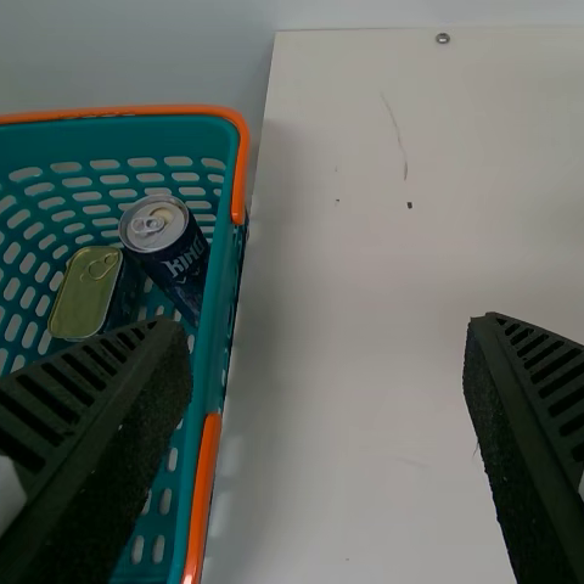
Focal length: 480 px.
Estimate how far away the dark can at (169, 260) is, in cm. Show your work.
Actual size ≈ 5.3 cm
Edge pixels: (150, 276), (202, 234)
Apparent size = √((202 - 150)² + (276 - 234)²) = 67 px
Depth = focal length × actual size / apparent size = 480 × 5.3 / 67 = 38.0 cm
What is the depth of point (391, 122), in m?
0.424
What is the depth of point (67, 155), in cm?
41.1
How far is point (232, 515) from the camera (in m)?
0.284
